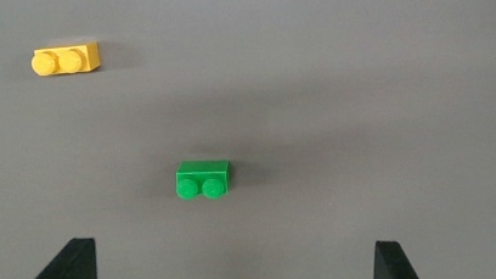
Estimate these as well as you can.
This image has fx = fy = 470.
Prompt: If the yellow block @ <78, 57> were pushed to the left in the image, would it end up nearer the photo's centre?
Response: no

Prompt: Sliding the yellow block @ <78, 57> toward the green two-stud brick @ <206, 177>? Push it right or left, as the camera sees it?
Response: right

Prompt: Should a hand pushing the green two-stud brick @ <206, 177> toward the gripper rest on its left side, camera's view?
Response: yes

